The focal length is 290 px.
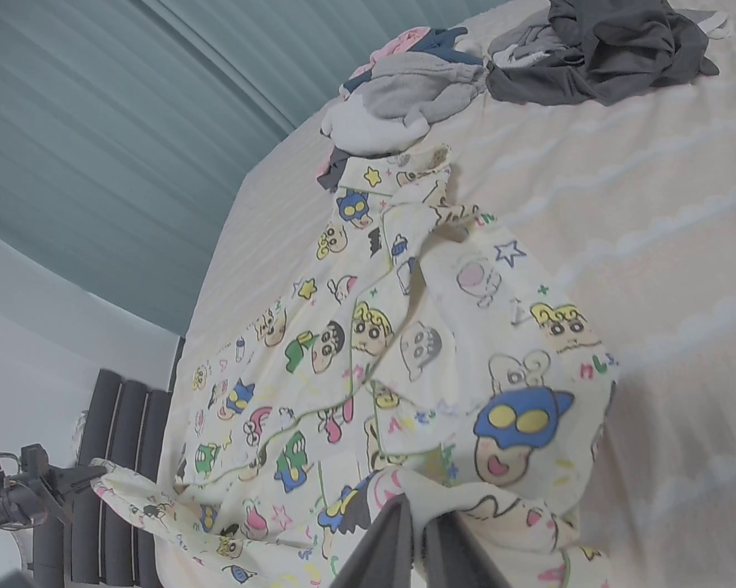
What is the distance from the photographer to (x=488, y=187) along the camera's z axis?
0.896 ft

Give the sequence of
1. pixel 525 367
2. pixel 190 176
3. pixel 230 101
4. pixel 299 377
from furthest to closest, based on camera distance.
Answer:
pixel 190 176 → pixel 230 101 → pixel 299 377 → pixel 525 367

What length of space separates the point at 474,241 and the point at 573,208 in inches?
3.44

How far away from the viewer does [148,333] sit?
1.823 meters

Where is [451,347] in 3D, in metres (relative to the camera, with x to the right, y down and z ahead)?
(0.060, 0.038, 0.199)

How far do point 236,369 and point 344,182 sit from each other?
297 millimetres

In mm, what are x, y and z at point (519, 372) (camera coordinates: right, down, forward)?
(87, 43, 148)

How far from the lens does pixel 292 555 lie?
0.548 ft

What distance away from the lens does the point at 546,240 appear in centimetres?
20.1

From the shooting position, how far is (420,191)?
10.80 inches

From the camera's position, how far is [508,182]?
26.0 centimetres

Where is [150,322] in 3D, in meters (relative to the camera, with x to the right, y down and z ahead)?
(-1.699, 0.156, 2.001)

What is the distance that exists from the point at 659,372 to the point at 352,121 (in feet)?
1.581

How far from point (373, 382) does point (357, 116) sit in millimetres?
398

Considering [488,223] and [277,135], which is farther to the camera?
[277,135]

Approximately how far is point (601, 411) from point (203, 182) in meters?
1.774

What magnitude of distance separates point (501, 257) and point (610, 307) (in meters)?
0.090

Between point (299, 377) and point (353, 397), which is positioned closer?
point (353, 397)

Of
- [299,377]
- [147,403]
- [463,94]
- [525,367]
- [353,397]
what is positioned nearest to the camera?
[525,367]

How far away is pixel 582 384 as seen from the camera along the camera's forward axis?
12.0cm

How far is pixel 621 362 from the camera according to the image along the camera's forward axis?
0.125 metres

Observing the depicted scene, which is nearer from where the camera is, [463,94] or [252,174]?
[463,94]

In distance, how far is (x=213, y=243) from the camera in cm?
170.5
